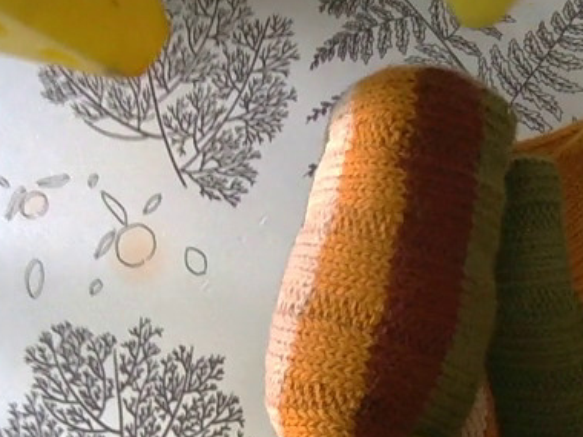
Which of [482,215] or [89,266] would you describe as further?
[89,266]

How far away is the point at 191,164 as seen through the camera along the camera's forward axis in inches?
5.24

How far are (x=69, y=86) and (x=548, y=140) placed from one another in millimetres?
107

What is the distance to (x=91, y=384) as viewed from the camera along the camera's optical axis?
0.12m

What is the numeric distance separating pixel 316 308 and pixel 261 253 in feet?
0.15

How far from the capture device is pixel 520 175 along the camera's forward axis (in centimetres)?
10.1

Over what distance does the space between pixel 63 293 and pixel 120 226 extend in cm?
1.8

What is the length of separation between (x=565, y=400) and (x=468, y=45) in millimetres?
78

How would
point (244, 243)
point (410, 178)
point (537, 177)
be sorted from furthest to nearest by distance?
point (244, 243)
point (537, 177)
point (410, 178)

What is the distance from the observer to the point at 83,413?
120 mm

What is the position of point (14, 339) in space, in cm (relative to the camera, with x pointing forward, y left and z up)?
(12.7, 5.7, -2.5)

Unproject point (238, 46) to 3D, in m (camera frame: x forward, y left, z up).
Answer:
(0.140, 0.012, 0.039)

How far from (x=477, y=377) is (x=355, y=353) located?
0.02m

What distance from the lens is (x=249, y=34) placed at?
0.14m

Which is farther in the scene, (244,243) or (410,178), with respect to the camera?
(244,243)

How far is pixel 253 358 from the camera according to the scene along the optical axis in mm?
118

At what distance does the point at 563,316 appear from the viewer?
9.9 centimetres

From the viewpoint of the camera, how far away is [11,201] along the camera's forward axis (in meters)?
0.14

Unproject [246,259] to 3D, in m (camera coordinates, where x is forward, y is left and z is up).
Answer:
(0.125, 0.009, -0.009)

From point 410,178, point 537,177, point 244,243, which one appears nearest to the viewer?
point 410,178

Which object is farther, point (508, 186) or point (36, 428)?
point (36, 428)

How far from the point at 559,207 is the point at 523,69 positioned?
4.0 centimetres

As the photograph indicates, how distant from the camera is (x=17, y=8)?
94 millimetres
